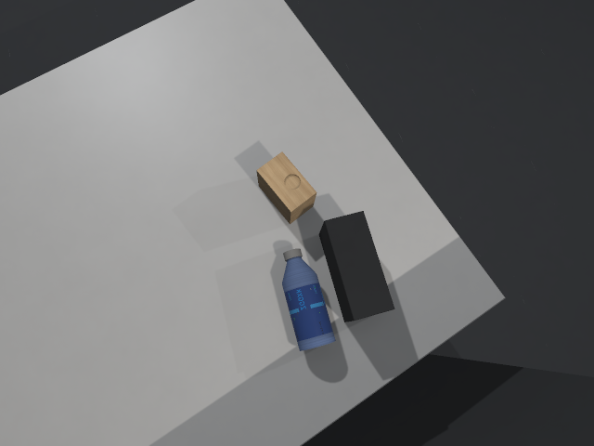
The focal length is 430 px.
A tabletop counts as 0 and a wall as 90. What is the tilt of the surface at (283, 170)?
approx. 1°

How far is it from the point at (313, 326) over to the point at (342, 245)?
approx. 13.2 centimetres

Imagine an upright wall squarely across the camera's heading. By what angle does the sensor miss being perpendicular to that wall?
approx. 15°

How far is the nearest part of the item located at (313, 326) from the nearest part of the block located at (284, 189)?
approx. 5.2 centimetres

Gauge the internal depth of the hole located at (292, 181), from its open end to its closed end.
approx. 0.3 centimetres

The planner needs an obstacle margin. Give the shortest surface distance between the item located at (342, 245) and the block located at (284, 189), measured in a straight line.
approx. 4.6 centimetres

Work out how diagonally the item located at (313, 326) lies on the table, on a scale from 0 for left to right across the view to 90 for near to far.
approx. 75°

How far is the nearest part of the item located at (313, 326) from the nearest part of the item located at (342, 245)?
approx. 2.6 centimetres

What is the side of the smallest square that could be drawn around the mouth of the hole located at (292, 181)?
approx. 2.7 centimetres

